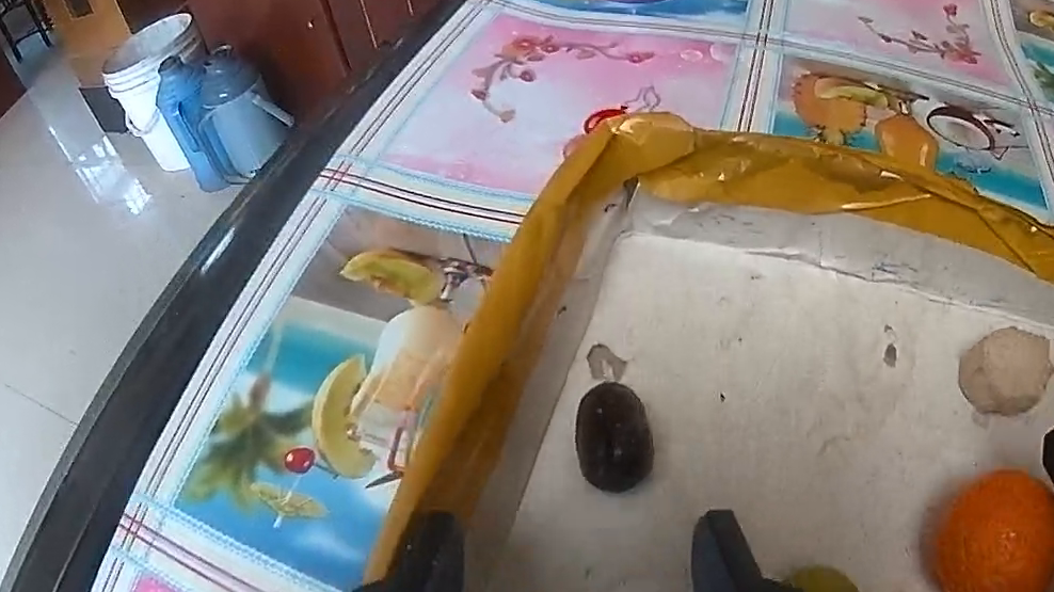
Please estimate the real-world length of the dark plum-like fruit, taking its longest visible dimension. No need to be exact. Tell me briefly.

Roughly 27mm.

